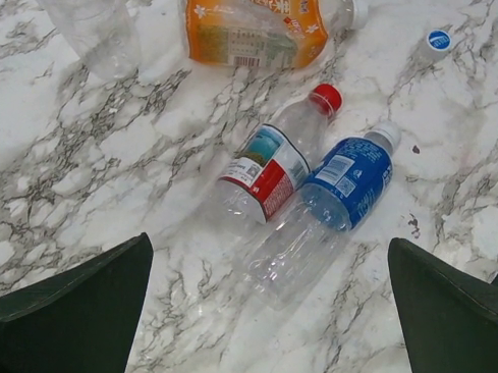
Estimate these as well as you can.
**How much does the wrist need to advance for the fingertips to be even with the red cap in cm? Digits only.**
25.3

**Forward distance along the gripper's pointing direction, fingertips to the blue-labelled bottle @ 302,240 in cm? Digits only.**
13.6

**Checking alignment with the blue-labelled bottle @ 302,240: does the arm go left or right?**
right

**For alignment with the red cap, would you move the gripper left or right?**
right

